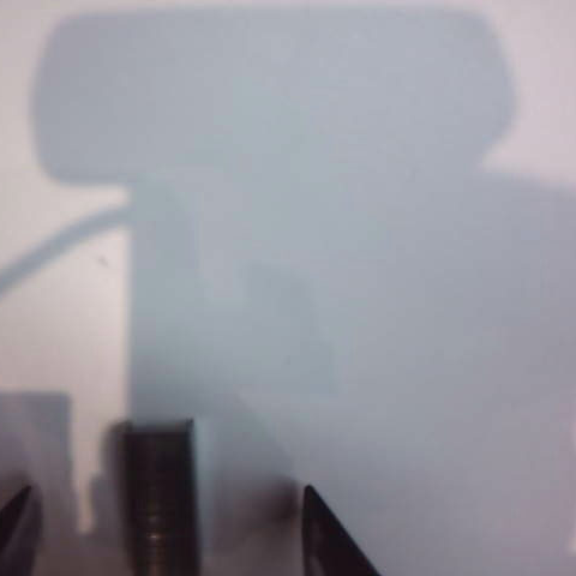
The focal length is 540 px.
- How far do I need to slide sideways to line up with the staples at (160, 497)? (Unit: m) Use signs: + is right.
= -0.002
